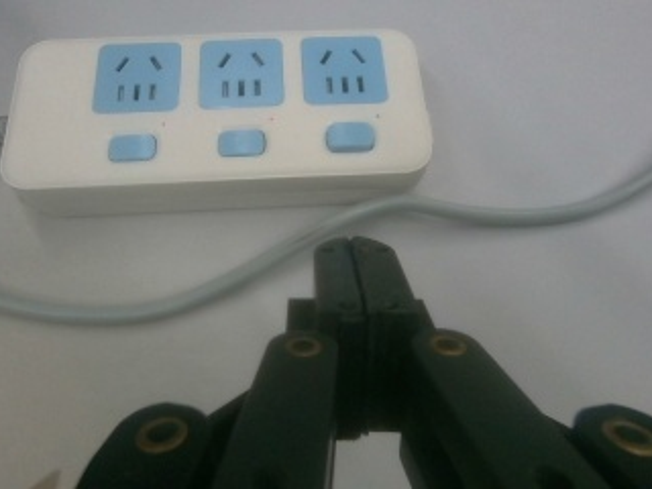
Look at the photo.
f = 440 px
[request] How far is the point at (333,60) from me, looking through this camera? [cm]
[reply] 18.5 centimeters
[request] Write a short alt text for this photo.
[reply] Black gripper facing a power strip and a grey cable
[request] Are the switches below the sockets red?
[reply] No, they are blue.
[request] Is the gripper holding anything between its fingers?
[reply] No, its fingers are closed and empty.
